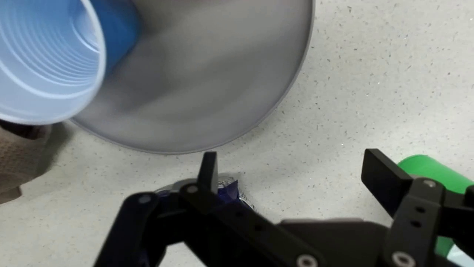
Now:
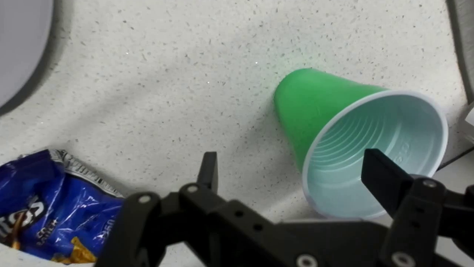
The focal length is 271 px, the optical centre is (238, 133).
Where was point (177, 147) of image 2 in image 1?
[309, 191]
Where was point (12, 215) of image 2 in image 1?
hidden
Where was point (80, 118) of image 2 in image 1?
[254, 159]
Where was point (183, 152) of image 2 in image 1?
[311, 196]
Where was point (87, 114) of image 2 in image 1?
[260, 157]
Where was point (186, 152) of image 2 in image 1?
[314, 196]
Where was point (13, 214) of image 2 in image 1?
hidden
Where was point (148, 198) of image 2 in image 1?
on the gripper
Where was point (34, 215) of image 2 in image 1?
hidden
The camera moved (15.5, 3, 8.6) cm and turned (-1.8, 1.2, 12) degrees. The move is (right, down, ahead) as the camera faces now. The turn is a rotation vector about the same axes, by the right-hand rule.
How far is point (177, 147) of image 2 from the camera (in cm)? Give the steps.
Match in image 1: (309, 191)
Lens distortion: small
Without the rotation = (309, 191) rotated by (1.8, -1.2, -12) degrees = (312, 167)
Parallax in x = 312 - 177 = 135 px
Pixels from centre = 312 - 238 = 74 px
Depth = (focal length × move right - pixels from centre × move ahead) / parallax = (271 × 15.5 - 74 × 8.6) / 135 = (4200.5 - 636.4) / 135 = 3564.1 / 135 = 26.4 cm
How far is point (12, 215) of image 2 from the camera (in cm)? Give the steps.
Match in image 1: hidden, so can't triangulate
Estimated depth ≈ 20.8 cm
